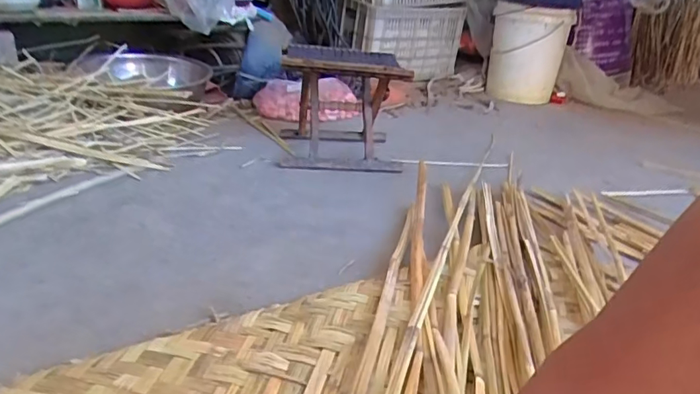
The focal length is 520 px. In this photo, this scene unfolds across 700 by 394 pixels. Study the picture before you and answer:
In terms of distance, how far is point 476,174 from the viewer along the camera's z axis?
1.219 meters

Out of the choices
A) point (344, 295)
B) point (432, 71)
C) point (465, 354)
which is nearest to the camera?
point (465, 354)

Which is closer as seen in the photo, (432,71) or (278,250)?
(278,250)

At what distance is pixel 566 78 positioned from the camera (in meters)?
1.699

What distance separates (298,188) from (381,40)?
861 millimetres

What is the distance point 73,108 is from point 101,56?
278 millimetres

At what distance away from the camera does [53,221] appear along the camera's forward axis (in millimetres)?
887

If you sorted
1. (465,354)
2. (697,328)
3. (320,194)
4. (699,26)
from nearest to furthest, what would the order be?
(697,328) < (465,354) < (320,194) < (699,26)

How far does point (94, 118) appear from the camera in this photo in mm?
1205

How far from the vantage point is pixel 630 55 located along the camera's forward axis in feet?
6.114

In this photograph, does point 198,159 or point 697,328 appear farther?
point 198,159

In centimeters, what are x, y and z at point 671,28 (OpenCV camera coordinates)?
(120.3, -63.3, 194.9)

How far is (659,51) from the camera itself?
1988 millimetres

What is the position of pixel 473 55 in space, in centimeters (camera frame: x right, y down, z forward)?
(43.4, -49.7, 183.2)

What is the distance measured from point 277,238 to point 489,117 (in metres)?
0.973

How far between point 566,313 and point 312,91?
0.741 meters

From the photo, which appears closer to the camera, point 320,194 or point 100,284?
point 100,284

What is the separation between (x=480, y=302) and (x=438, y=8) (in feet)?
3.458

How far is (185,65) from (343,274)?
38.68 inches

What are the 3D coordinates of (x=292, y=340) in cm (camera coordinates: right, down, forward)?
(-7.2, 18.0, 65.4)

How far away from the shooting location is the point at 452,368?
0.615 metres

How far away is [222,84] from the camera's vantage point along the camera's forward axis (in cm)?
159.3

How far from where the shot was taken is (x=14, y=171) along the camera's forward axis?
98.4 centimetres
